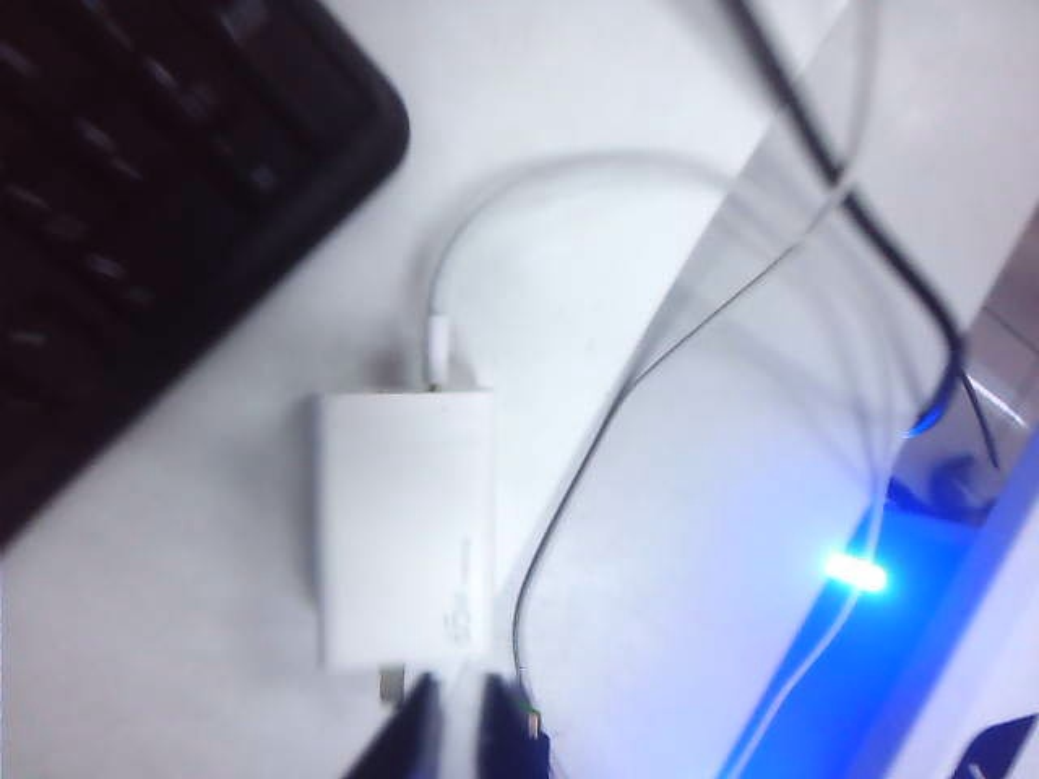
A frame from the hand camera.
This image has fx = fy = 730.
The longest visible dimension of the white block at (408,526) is 2.7 in.
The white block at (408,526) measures 1.7 in across.
